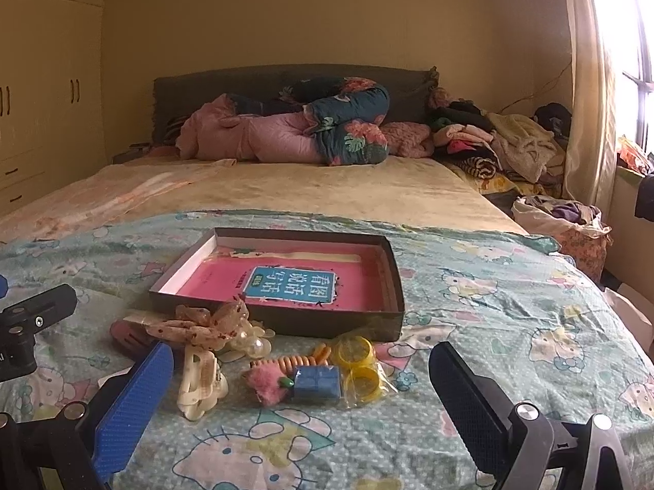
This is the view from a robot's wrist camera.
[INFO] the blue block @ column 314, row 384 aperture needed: 1.6 in.
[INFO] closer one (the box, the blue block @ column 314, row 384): The blue block.
